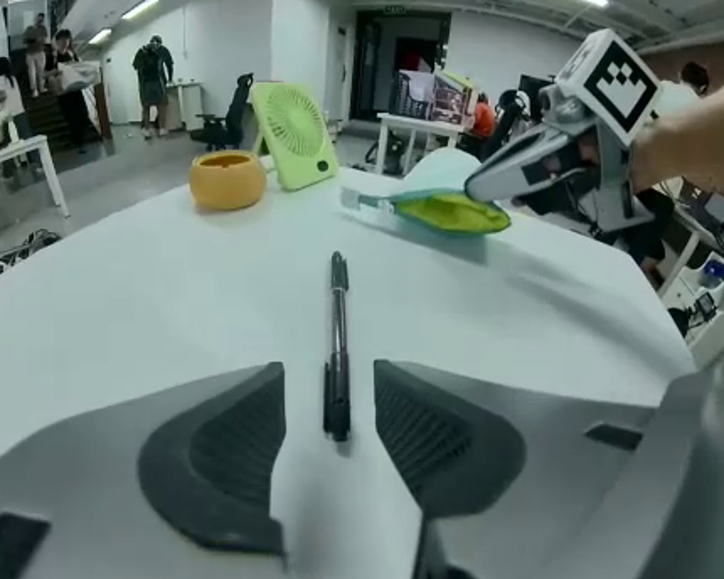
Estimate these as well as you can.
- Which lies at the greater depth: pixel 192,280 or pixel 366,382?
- I think pixel 192,280.
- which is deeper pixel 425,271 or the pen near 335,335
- The more distant is pixel 425,271.
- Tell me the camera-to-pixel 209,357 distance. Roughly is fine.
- I'd say 14 centimeters.
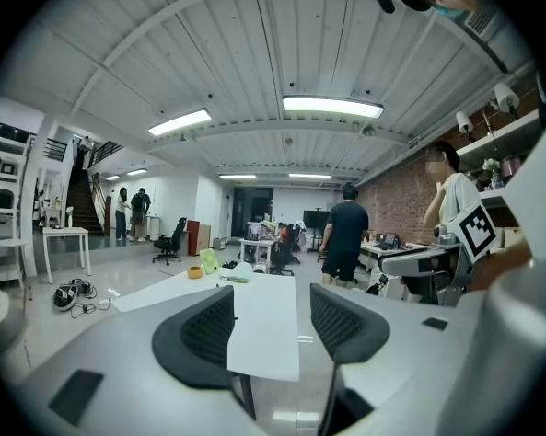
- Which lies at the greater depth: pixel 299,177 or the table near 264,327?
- I think pixel 299,177.
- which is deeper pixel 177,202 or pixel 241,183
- The more distant is pixel 241,183.
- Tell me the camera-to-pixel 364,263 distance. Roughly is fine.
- I'd say 326 centimeters.
